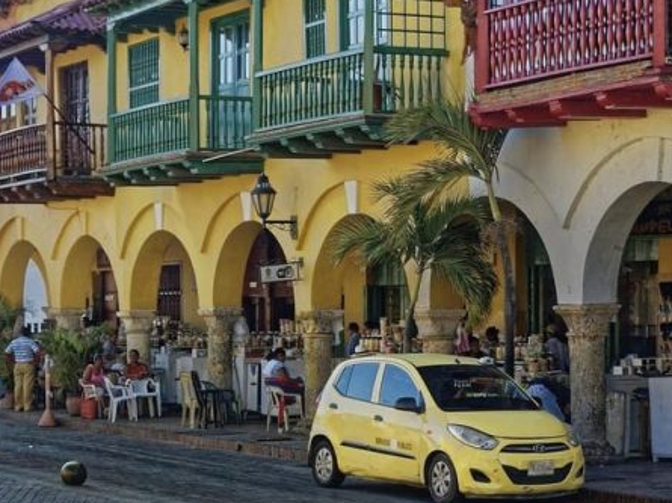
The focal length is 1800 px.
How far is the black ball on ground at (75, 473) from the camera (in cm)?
1906.2
